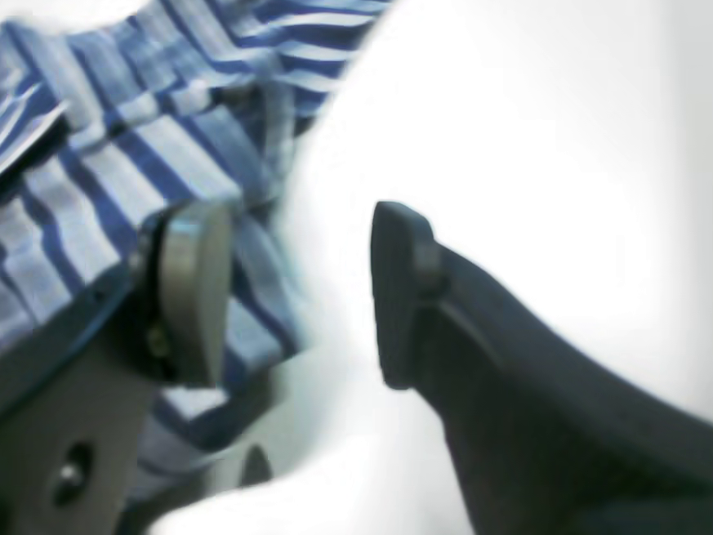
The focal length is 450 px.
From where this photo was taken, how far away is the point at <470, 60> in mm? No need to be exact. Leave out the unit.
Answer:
266
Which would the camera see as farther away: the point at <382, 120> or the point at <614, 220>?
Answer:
point at <382, 120>
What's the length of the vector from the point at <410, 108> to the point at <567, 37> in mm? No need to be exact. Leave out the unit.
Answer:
98
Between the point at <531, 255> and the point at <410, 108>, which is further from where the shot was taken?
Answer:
point at <410, 108>
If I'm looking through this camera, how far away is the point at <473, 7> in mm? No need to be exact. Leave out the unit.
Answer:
285
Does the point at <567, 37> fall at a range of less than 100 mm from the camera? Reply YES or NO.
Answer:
NO
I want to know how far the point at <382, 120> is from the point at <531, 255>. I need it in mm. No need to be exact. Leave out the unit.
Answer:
107
